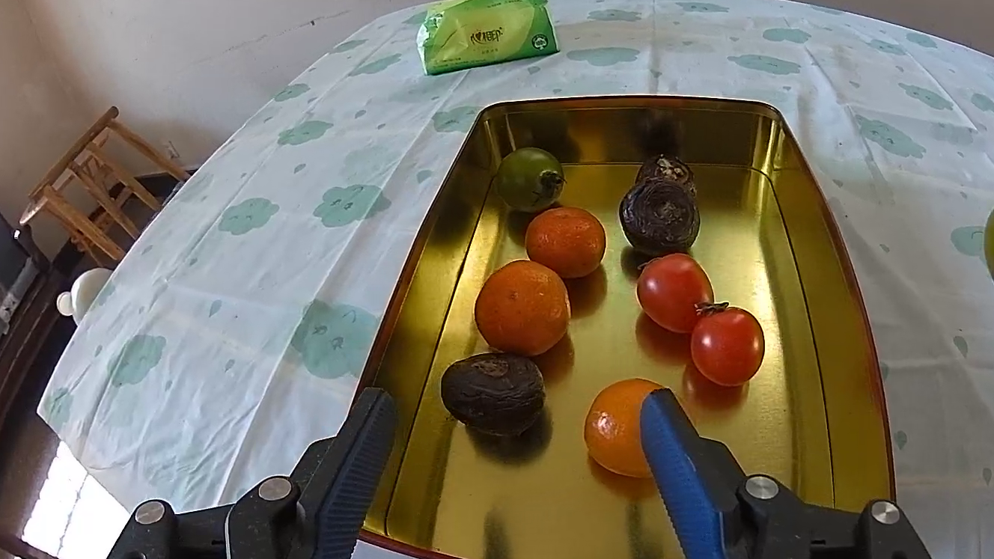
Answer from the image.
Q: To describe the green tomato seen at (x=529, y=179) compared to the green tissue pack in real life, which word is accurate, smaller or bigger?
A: smaller
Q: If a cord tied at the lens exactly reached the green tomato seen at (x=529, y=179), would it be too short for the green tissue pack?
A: yes
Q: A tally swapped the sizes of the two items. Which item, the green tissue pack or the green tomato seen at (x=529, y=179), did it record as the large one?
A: the green tomato
